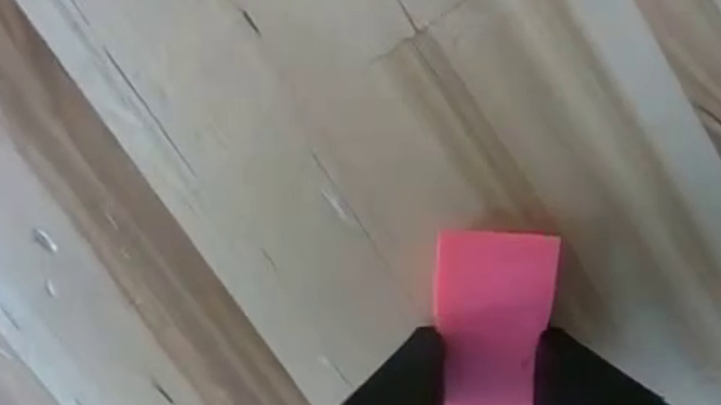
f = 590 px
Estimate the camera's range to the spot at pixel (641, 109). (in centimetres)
about 9.0cm

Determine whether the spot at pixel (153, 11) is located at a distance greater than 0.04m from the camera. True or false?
true

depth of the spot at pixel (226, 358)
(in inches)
about 4.4in

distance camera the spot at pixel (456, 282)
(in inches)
about 3.7in

